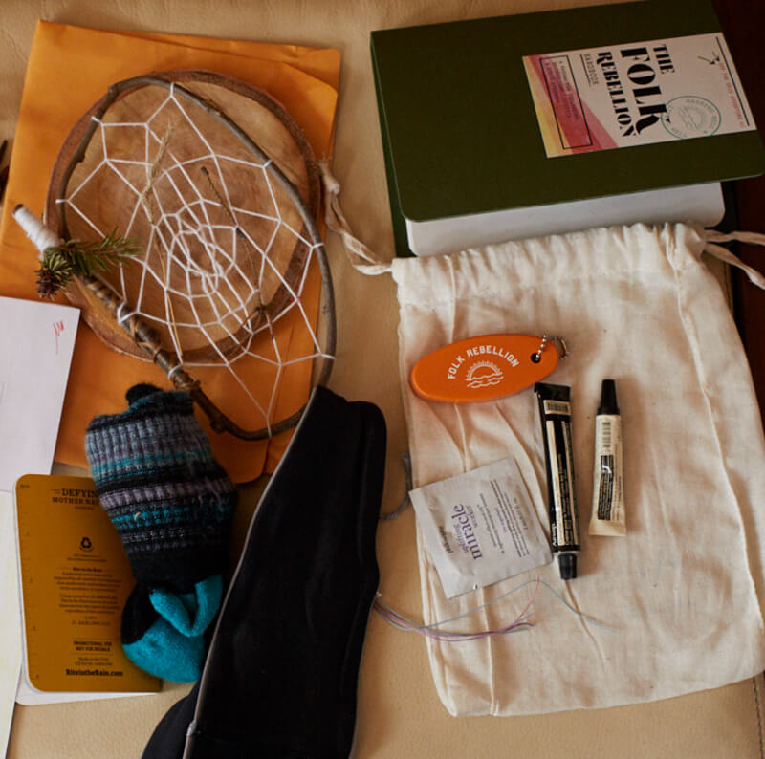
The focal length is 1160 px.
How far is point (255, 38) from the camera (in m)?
0.772
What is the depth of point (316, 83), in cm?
76.0
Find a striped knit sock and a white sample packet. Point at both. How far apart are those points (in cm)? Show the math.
Striped knit sock: pixel (163, 525), depth ~ 63.8 cm
White sample packet: pixel (480, 527), depth ~ 68.4 cm
Offset in the image plane ~ 17.9 cm
Depth offset = 68.4 - 63.8 = 4.6 cm
Total distance = sqrt(offset in the image plane**2 + depth offset**2) = sqrt(17.9**2 + 4.6**2) = 18.5 cm
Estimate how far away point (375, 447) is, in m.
0.680
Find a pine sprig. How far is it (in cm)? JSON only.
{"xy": [80, 261], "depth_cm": 68.0}
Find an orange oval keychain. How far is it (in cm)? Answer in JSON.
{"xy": [485, 367], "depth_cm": 69.0}
